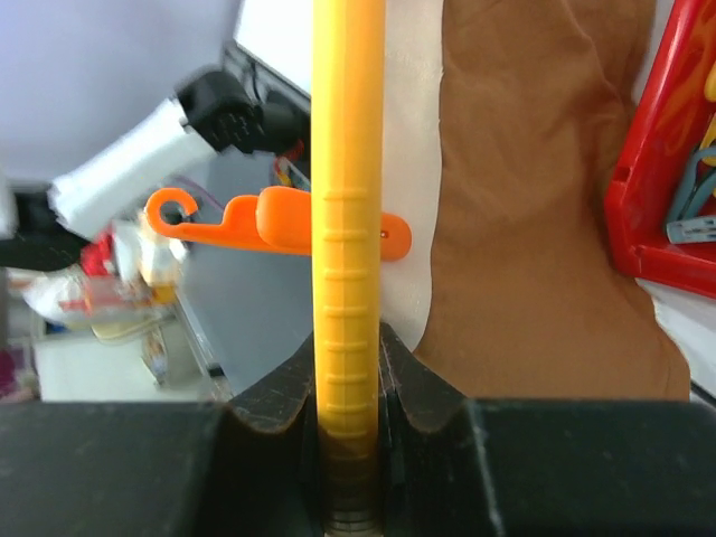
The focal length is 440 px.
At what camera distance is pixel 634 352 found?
0.246 meters

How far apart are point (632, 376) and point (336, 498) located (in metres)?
0.225

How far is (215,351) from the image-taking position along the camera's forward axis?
2.797ft

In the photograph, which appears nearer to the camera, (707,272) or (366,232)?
(366,232)

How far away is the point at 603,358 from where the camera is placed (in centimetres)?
23.5

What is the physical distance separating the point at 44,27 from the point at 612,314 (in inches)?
30.38

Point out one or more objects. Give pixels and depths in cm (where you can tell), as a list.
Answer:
- bar (348, 224): 6.5 cm
- orange clothespin (280, 222)

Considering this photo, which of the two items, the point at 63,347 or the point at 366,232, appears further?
the point at 63,347

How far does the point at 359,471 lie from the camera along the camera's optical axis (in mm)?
77

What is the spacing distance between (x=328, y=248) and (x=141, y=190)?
53.7cm

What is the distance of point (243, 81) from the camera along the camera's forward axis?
70.5cm

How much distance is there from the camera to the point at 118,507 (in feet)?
0.100

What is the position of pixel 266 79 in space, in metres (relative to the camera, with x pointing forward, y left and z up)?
(0.648, 0.132, 0.276)

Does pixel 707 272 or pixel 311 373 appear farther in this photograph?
pixel 707 272

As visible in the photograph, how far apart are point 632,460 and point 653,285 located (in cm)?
30.1

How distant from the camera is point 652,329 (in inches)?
10.43

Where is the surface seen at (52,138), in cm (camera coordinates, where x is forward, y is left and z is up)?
(69.0, 48.1, 20.4)

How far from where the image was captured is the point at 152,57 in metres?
0.701
